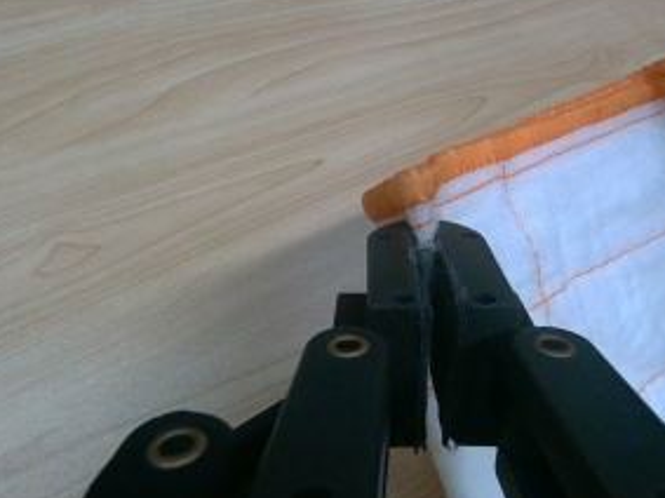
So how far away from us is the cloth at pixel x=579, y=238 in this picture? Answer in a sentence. The cloth at pixel x=579, y=238 lies at roughly 12.2cm from the camera.
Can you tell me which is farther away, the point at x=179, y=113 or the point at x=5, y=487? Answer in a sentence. Of the point at x=179, y=113 and the point at x=5, y=487, the more remote from the camera is the point at x=179, y=113.
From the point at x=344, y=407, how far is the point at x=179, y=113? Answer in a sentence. As the crow flies, the point at x=344, y=407 to the point at x=179, y=113 is 19.2cm.
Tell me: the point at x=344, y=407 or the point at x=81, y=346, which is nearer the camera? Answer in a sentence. Out of the point at x=344, y=407 and the point at x=81, y=346, closest to the camera is the point at x=344, y=407.
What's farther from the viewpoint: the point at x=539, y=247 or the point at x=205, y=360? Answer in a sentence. Of the point at x=539, y=247 and the point at x=205, y=360, the one sitting further away is the point at x=205, y=360.
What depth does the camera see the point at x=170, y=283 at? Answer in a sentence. The distance from the camera to the point at x=170, y=283 is 18.2cm.
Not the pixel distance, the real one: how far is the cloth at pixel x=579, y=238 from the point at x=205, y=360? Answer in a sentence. A string stretched from the cloth at pixel x=579, y=238 to the point at x=205, y=360 would measure 11.9cm.
